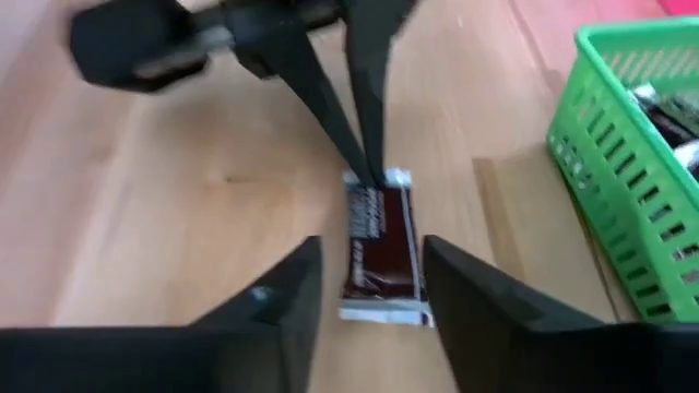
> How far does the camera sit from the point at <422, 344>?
Roughly 13.5 cm from the viewpoint.
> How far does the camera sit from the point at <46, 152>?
Roughly 17.4 cm from the viewpoint.
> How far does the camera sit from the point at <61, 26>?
Roughly 22.1 cm from the viewpoint.
